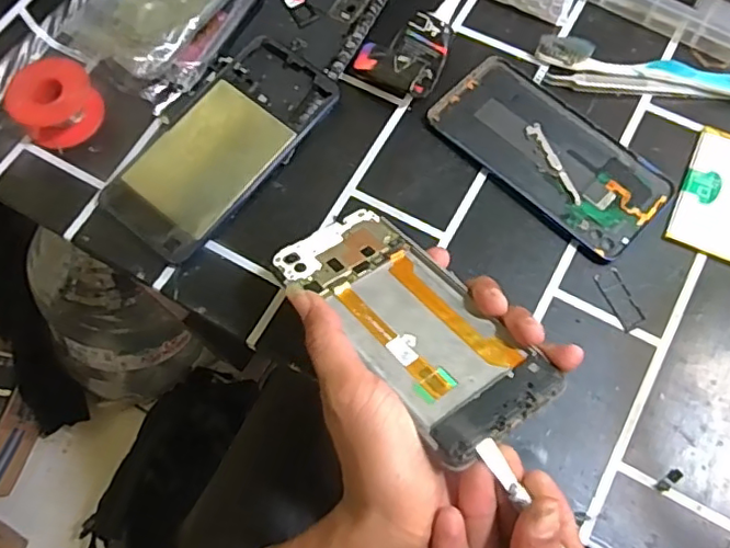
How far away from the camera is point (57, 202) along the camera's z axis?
406 mm

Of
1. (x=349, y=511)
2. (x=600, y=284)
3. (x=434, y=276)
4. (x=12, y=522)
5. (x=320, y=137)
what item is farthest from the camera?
(x=12, y=522)

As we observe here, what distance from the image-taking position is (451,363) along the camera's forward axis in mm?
291

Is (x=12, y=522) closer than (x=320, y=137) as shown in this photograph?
No

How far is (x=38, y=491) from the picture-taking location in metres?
1.085

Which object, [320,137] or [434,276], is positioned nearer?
[434,276]

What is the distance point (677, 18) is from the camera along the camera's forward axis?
17.02 inches

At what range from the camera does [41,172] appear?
0.416 m

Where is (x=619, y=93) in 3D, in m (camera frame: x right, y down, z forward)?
(0.173, -0.122, 0.423)

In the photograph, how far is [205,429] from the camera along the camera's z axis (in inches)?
35.89

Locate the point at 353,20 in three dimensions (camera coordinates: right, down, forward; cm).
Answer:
(-0.8, -18.0, 44.2)

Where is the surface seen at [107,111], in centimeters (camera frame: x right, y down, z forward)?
(-17.8, -11.3, 43.3)

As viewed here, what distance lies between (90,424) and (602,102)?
103.2 centimetres

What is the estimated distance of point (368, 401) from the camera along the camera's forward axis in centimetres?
26.2

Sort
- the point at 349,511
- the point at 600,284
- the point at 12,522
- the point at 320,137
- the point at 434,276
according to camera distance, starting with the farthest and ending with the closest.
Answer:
the point at 12,522 → the point at 320,137 → the point at 600,284 → the point at 434,276 → the point at 349,511

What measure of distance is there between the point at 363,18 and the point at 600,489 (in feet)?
1.122

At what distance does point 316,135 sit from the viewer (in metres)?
0.418

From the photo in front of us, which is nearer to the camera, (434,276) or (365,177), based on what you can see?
(434,276)

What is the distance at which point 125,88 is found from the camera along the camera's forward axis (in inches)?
17.10

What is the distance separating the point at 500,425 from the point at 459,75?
0.260 m

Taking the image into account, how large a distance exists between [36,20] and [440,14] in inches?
11.10

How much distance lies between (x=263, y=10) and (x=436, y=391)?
12.31 inches

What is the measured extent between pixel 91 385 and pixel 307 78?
811 millimetres
